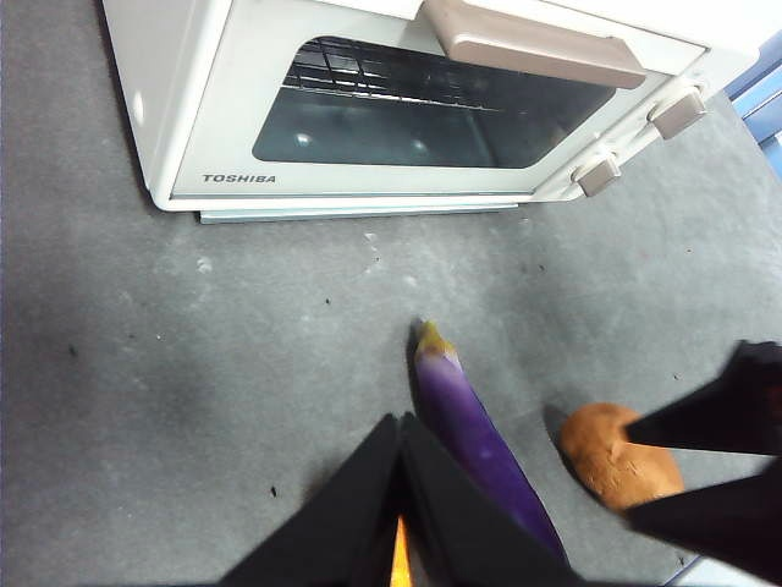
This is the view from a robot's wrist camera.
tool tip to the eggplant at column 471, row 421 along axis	18.2 cm
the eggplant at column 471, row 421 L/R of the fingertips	right
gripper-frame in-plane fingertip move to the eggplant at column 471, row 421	4.2 cm right, 11.8 cm down
